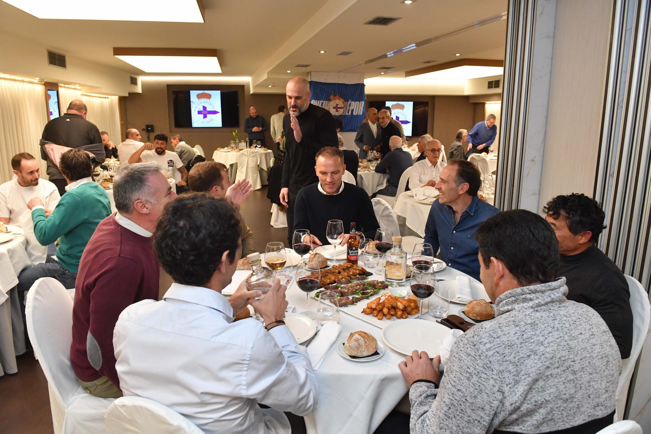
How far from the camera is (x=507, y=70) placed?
3512 millimetres

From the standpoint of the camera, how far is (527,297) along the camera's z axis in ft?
3.68

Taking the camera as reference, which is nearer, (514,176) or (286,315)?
(286,315)

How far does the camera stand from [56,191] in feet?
12.9

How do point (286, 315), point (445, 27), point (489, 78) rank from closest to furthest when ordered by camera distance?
point (286, 315)
point (445, 27)
point (489, 78)

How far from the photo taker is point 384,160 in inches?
250

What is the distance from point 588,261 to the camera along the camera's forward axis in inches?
70.6

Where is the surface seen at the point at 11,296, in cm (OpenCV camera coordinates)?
(-232, 59, 305)

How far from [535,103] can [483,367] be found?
300cm

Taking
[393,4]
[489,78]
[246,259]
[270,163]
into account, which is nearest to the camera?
[246,259]

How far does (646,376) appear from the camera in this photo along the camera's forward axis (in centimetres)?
219

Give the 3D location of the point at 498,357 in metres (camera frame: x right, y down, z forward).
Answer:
(0.43, 0.35, 1.02)

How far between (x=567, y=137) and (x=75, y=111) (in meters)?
6.38

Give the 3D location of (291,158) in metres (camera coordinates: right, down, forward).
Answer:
(-0.33, -0.57, 4.00)

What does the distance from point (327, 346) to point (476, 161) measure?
360 inches

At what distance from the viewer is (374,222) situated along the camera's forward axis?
3178 millimetres

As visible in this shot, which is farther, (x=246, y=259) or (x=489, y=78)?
(x=489, y=78)

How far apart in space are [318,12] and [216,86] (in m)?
9.66

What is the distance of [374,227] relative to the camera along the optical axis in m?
3.17

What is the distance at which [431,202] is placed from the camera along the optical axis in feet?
14.9

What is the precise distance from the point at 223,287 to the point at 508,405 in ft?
2.85

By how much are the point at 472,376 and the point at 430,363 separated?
1.17 ft

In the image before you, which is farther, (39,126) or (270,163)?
(270,163)
